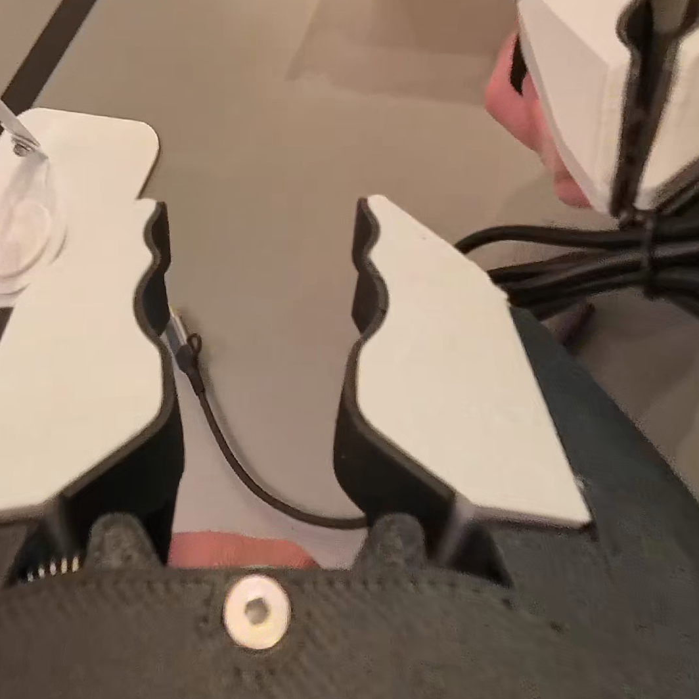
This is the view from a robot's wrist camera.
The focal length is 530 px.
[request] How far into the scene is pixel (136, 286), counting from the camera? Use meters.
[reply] 0.089m
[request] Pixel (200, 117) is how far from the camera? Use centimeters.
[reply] 34.5cm
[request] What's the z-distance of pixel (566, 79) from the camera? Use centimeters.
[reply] 10.5cm
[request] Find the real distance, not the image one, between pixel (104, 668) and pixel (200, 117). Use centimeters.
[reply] 36.7cm
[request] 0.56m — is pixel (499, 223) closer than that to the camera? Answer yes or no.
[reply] Yes
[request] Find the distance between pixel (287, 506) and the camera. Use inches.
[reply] 10.8in
